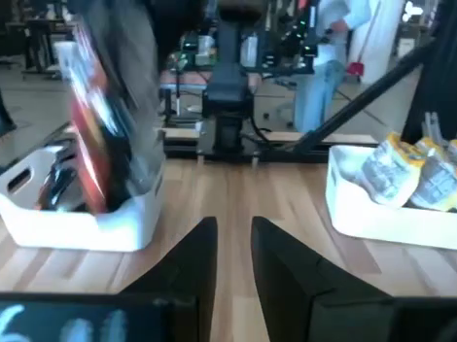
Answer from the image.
Input: Camera view: the yellow-white Maruchan noodle packet located at column 387, row 176 left or right of the gripper?
Output: right
Input: How far in front of the tool tip does the yellow-white Maruchan noodle packet located at column 387, row 176 sit along the gripper's axis, ignoring sideways offset in millimeters?
Output: 295
